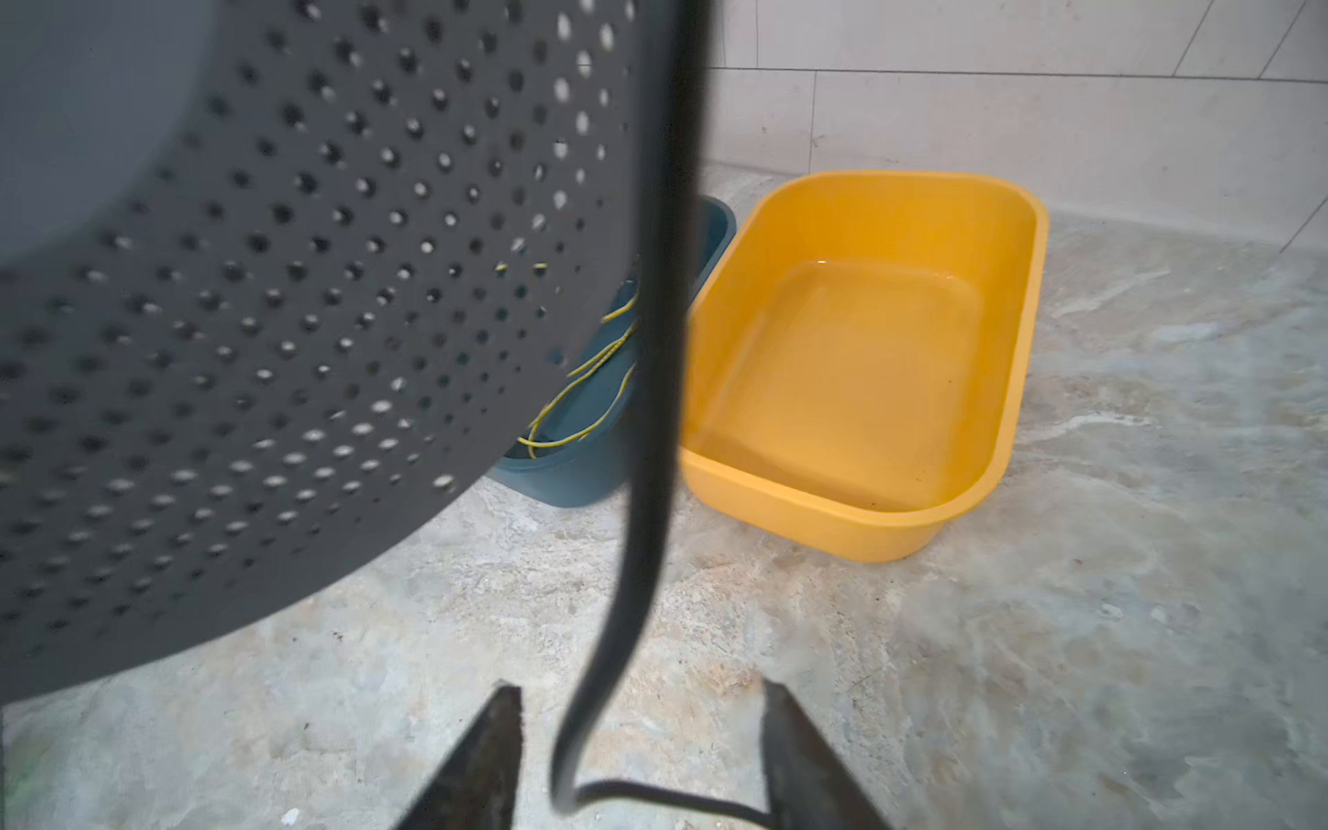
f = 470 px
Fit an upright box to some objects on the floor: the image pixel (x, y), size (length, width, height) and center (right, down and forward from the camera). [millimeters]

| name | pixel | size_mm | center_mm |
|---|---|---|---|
| yellow plastic basin | [859, 352] | [243, 165, 67] | [106, -37, 287] |

